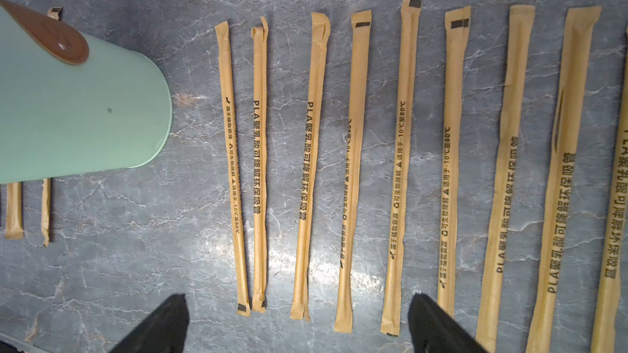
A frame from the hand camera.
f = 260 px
> How should I move — left/right, up/down — so the gripper aims at the pale mint-green storage container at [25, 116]?
Left 144 millimetres / up 48 millimetres.
> fingertips to the pale mint-green storage container, forward component along the gripper's axis only?
69 millimetres.
